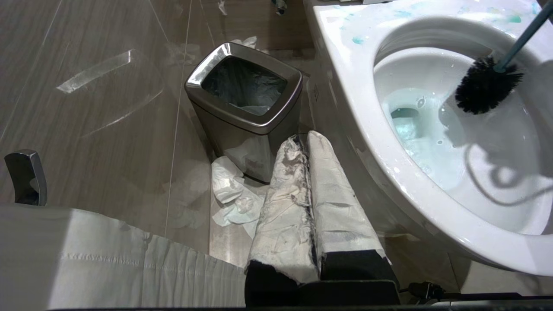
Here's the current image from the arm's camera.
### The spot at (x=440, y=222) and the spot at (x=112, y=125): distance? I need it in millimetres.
433

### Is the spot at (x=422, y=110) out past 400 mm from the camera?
yes

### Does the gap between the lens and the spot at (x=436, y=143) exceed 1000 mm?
no

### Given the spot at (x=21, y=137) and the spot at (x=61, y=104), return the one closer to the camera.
spot at (x=21, y=137)

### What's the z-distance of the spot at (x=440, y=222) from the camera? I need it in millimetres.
343

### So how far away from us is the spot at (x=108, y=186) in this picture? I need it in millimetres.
354

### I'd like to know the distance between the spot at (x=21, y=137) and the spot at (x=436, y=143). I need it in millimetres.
650

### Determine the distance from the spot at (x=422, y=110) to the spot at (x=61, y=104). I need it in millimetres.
650

